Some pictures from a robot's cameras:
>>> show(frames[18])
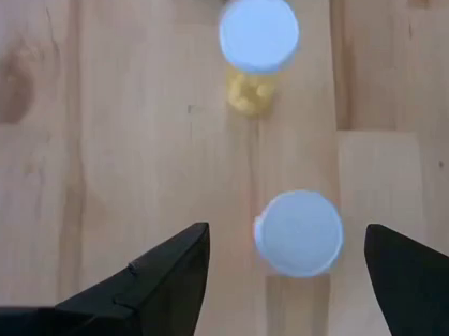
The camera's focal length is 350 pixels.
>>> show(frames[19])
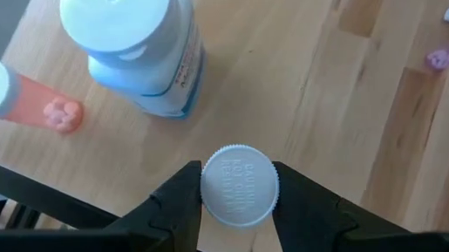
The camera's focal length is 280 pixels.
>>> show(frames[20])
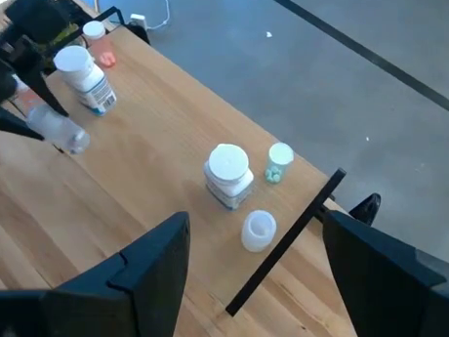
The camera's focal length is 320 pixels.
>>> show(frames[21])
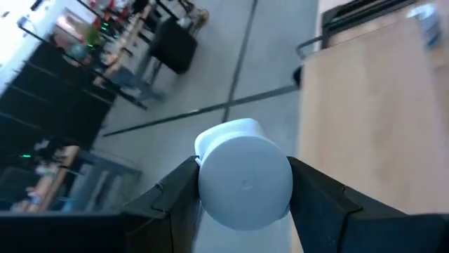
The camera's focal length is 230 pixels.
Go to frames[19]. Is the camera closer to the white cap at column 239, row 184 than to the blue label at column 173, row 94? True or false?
True.
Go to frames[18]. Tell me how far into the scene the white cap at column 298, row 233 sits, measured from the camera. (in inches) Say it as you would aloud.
Four inches.
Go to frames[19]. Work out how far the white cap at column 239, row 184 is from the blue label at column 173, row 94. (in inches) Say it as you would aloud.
Two inches.
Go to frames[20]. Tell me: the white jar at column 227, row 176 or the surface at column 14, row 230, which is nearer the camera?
The white jar at column 227, row 176.
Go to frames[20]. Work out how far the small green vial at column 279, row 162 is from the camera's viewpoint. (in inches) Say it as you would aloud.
Thirteen inches.
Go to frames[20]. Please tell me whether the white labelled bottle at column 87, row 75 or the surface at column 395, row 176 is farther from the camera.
The surface at column 395, row 176.
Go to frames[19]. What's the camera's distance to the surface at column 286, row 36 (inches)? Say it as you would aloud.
Seven inches.
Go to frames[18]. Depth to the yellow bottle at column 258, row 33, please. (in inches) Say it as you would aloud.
Four inches.
